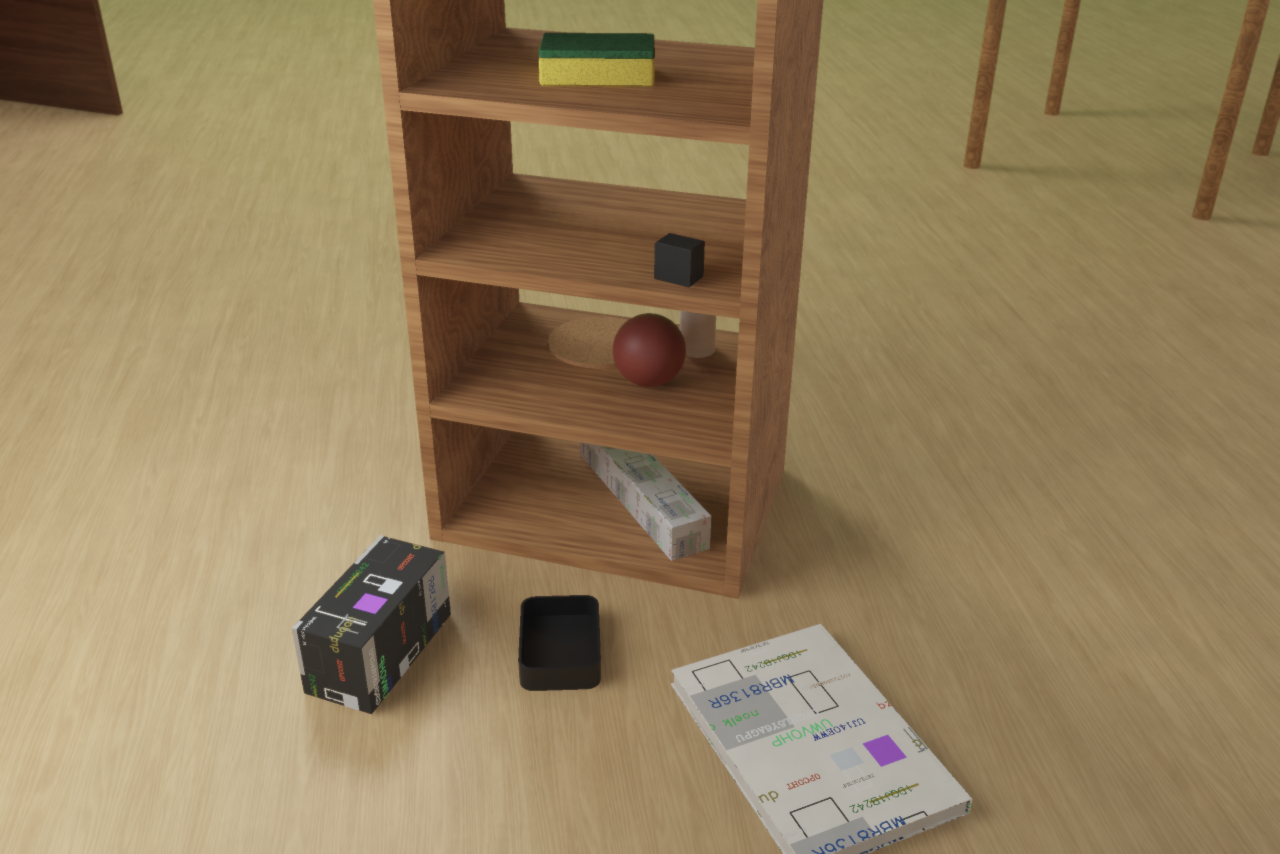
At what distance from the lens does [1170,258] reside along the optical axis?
1737 mm

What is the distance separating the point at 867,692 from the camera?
3.146ft

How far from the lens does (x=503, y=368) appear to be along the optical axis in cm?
112.7

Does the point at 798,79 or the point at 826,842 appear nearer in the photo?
the point at 826,842

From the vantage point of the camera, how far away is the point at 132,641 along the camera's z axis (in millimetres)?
1027

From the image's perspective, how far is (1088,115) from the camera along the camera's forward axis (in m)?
2.318

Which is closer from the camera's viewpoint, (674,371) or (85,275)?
(674,371)

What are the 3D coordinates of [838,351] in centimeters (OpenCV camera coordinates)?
(24.5, -9.3, 148.6)

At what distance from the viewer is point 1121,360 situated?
4.828ft

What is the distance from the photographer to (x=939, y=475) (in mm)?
1253

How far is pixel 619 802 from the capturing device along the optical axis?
883mm

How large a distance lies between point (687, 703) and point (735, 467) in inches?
7.79

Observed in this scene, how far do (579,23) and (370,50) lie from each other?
52.9 centimetres

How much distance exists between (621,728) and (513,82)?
1.695 feet

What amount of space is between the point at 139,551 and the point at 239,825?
1.210ft

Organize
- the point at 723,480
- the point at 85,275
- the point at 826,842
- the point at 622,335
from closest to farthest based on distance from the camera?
the point at 826,842 → the point at 622,335 → the point at 723,480 → the point at 85,275

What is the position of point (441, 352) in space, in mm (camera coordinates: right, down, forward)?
(-178, -67, 1078)
